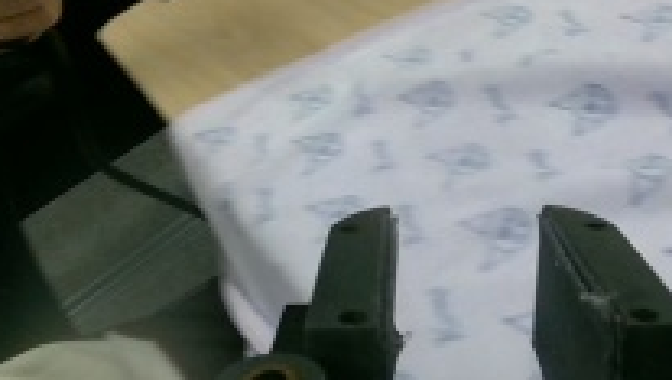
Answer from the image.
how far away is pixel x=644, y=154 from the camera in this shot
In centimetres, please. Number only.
27.7

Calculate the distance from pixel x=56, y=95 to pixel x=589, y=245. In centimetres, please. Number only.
50.3

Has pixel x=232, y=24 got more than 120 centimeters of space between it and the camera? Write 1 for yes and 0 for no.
0

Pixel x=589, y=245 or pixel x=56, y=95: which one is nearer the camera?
pixel x=589, y=245

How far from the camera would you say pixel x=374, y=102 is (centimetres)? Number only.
38.1

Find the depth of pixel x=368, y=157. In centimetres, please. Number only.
34.8

